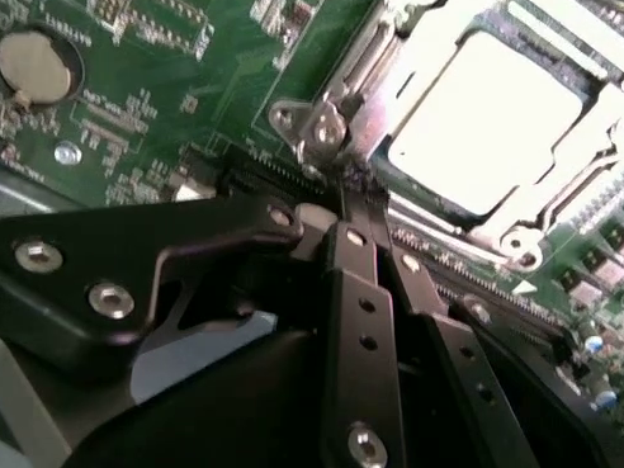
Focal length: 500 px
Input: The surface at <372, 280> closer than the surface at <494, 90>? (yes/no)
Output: yes
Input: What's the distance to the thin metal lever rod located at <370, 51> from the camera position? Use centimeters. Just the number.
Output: 12.9
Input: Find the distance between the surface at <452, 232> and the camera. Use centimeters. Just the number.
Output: 16.2
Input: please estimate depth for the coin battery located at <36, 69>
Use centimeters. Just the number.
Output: 13.7
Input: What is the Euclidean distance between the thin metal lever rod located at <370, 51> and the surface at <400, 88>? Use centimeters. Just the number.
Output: 1.2
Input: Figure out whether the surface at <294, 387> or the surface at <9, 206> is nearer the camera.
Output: surface at <294, 387>
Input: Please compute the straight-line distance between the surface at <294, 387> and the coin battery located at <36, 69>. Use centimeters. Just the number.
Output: 11.6
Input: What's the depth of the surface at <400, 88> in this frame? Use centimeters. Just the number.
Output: 13.3
